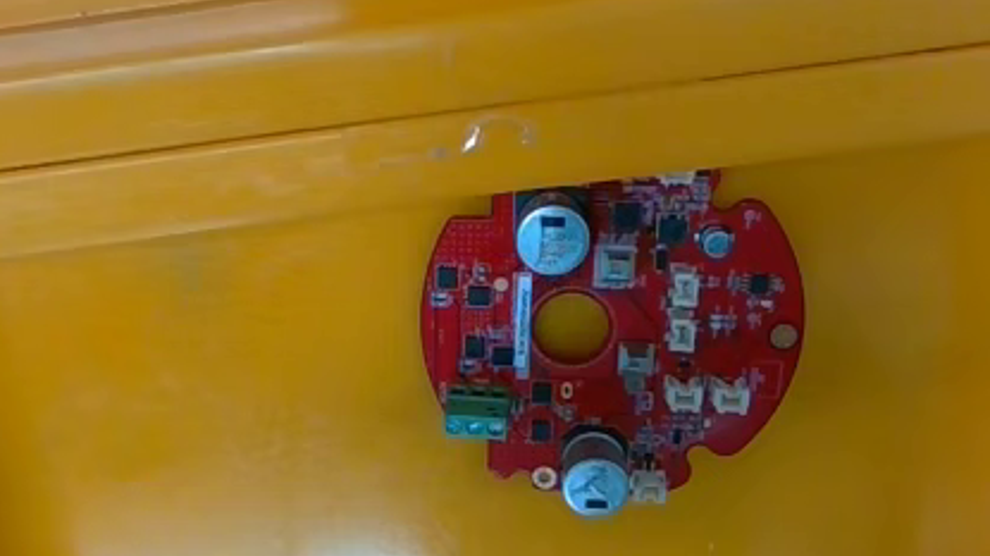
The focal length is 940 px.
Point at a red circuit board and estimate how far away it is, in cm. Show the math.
Location: (750, 316)
Edge pixels: (424, 361), (802, 322)
Size in the image = √((802 − 424)² + (361 − 322)²) = 380 px
True size ≈ 9.1 cm
Distance from the camera = focal length × true size / size in the image = 940 × 9.1 / 380 = 22.5 cm
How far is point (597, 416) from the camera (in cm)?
23.7
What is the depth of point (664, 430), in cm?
23.5
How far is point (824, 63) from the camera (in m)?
0.152
